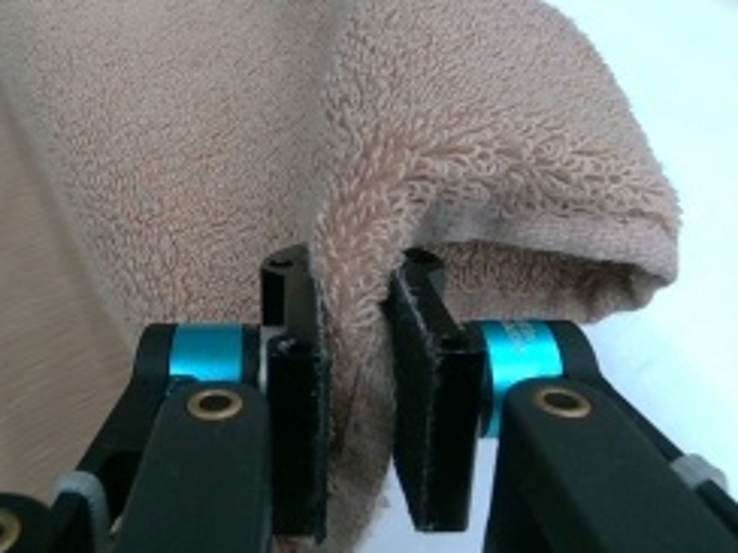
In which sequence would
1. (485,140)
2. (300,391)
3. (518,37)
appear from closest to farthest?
(300,391), (485,140), (518,37)

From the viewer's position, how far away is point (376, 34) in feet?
0.465

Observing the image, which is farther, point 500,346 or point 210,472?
point 500,346

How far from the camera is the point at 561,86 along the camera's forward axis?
135mm

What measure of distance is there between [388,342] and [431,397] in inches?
0.73

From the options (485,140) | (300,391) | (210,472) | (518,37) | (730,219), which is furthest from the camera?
(730,219)

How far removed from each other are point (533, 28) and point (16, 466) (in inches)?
7.75

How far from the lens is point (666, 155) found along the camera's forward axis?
265 mm

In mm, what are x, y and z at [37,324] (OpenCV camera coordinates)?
(-122, 18, 229)

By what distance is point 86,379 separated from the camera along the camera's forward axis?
0.711ft

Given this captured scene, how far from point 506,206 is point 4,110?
0.282m

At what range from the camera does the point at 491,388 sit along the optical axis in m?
0.081

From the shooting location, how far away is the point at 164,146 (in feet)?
0.585

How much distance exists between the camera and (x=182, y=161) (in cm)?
17.5

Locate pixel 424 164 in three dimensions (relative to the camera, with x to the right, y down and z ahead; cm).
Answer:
(0.8, -1.8, 10.6)

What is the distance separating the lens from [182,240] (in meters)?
0.162

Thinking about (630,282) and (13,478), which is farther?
(13,478)

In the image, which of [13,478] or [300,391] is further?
[13,478]

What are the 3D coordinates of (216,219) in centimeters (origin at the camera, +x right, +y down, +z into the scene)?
(-3.9, -1.5, 16.5)

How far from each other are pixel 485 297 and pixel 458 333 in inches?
3.26

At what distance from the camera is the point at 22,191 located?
26.8cm

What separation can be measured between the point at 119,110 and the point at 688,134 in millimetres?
213

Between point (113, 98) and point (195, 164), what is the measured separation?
0.040 metres
